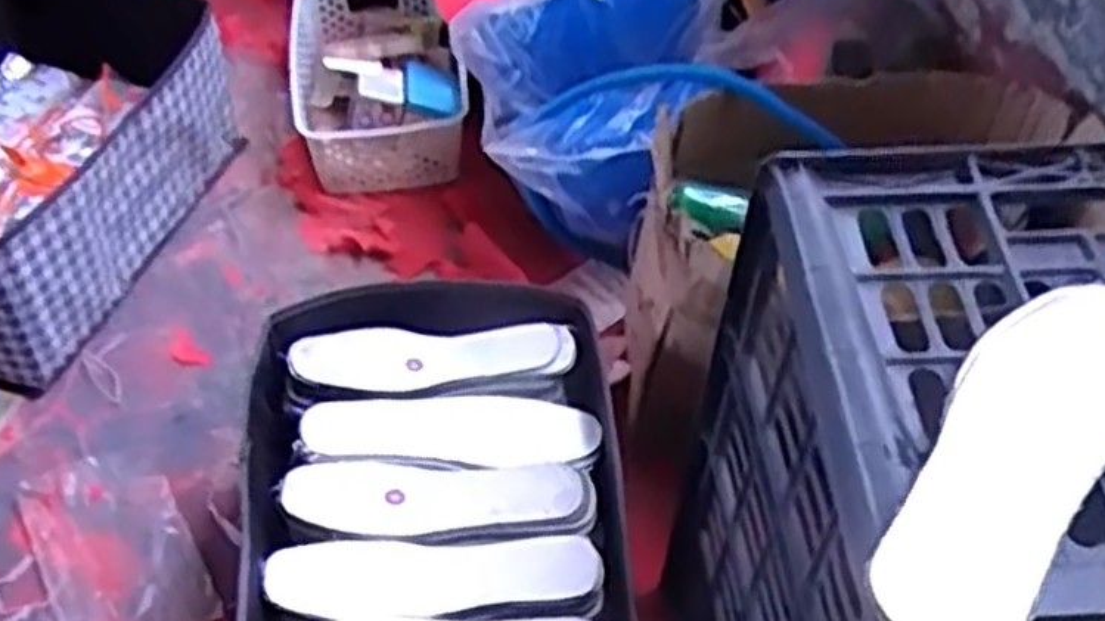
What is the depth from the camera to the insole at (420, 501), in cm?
83.6
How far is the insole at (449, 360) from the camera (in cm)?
91.9
